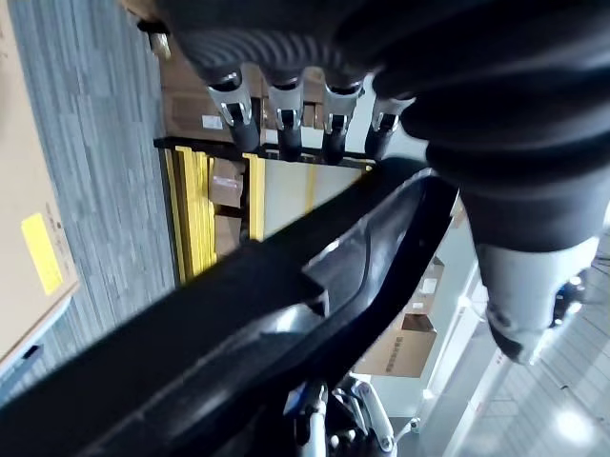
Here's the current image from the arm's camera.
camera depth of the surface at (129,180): 120 centimetres
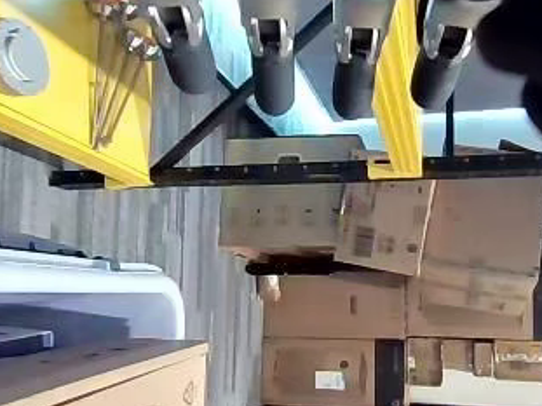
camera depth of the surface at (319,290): 161 centimetres
